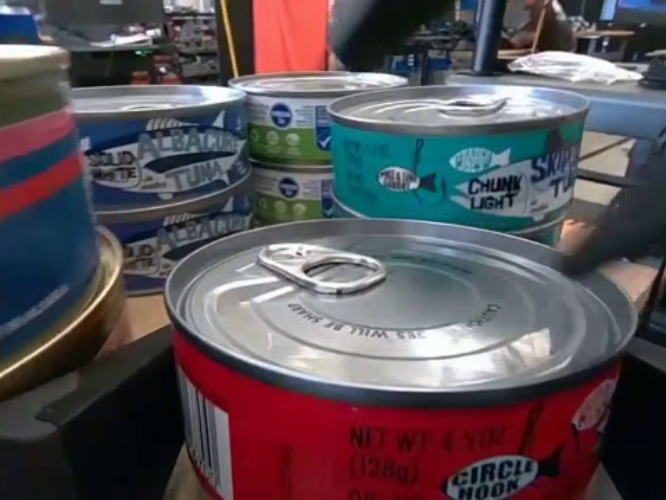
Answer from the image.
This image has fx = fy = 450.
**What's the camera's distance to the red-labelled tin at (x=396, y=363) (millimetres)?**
Its depth is about 66 mm.

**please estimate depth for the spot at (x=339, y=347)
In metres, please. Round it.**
It's 0.07 m away.

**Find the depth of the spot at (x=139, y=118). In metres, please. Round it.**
It's 0.14 m away.

